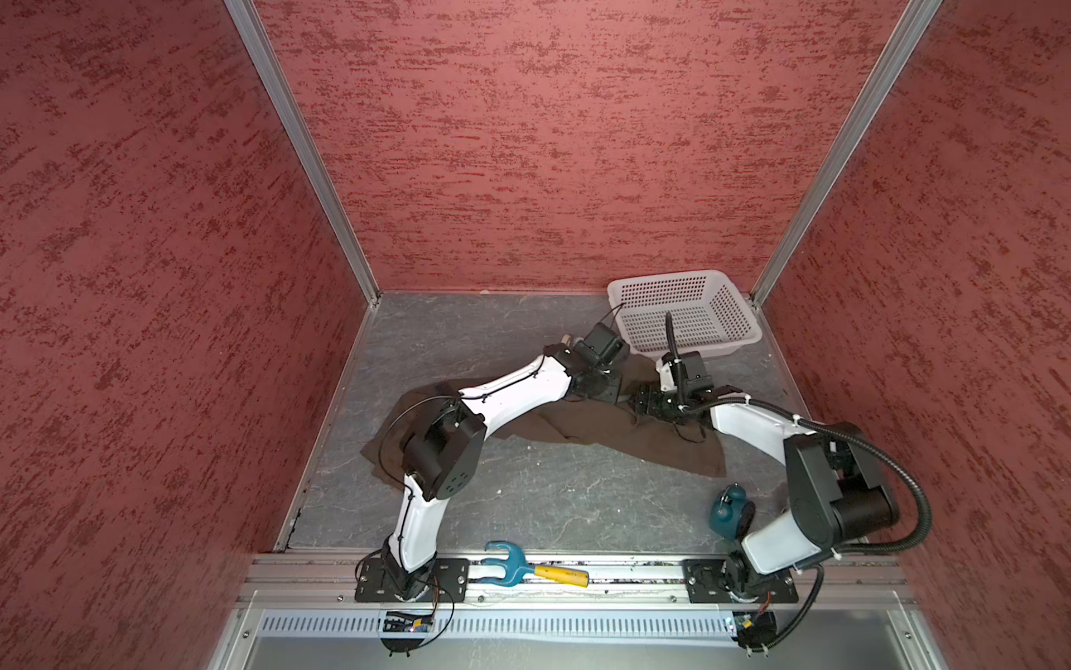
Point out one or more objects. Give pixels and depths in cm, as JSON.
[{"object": "blue yellow garden fork", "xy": [515, 560], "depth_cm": 76.5}, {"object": "teal small bottle", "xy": [725, 515], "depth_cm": 75.9}, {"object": "white slotted cable duct", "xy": [588, 625], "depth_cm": 71.5}]
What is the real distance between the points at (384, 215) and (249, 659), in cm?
94.3
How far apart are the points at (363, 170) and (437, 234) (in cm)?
22.9
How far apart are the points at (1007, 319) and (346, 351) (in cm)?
137.0
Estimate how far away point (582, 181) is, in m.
0.976
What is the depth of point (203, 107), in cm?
65.6
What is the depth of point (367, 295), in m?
1.240
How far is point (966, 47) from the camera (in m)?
0.658
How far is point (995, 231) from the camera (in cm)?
61.1
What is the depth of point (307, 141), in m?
0.894
